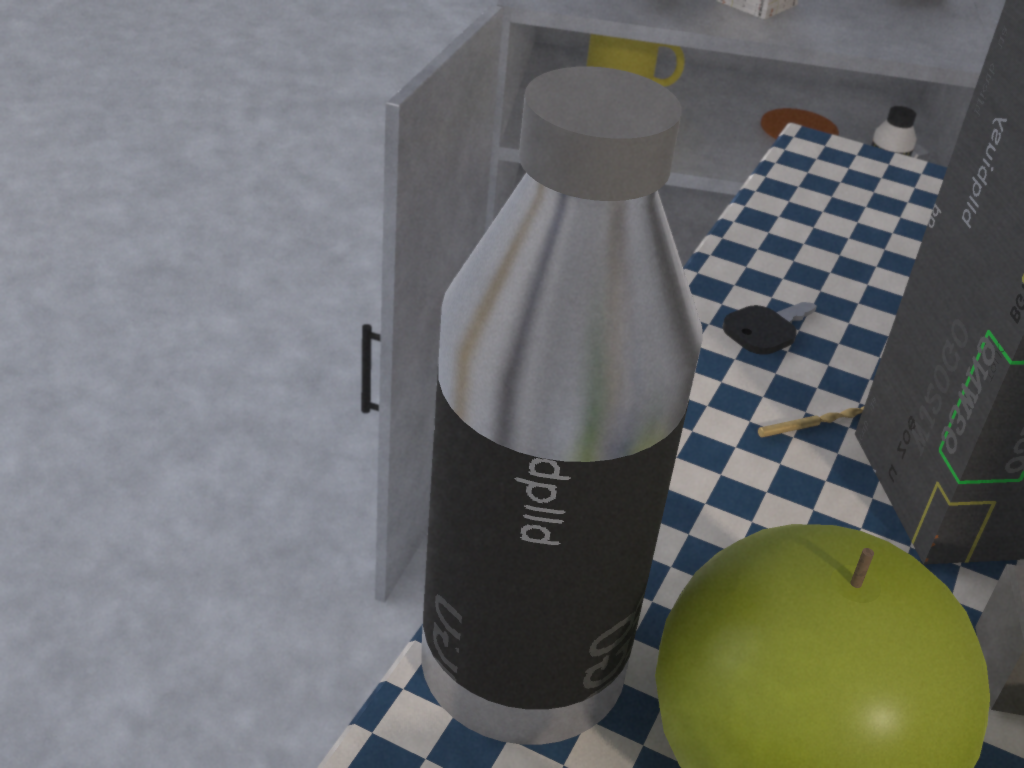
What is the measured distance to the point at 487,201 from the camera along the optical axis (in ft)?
4.889

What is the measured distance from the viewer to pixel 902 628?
264 millimetres

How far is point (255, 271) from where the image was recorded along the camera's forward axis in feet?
6.964

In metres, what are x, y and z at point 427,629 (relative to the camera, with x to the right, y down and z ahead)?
(-0.022, 0.063, 0.315)

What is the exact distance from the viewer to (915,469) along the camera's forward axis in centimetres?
37.9

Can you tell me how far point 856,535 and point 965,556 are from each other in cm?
10.6

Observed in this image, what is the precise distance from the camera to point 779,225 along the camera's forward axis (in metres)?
0.529

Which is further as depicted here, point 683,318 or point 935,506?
point 935,506

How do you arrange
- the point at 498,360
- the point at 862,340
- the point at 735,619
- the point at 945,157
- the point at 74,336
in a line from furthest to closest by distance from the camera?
the point at 74,336 > the point at 945,157 > the point at 862,340 > the point at 735,619 > the point at 498,360

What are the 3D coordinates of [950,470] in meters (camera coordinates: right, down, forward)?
(0.129, 0.025, 0.358)

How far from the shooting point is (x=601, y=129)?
223 millimetres

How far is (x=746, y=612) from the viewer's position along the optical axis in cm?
27.0

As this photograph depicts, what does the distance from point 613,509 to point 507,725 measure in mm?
78

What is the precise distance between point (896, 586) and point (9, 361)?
1.825 m

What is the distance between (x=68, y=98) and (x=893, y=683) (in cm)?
259.3

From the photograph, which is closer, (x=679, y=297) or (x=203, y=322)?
(x=679, y=297)

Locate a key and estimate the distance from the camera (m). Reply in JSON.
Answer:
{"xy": [765, 327], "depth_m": 0.463}

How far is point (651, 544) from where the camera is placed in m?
0.288

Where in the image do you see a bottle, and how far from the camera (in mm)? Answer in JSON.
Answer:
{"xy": [558, 416], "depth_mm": 245}
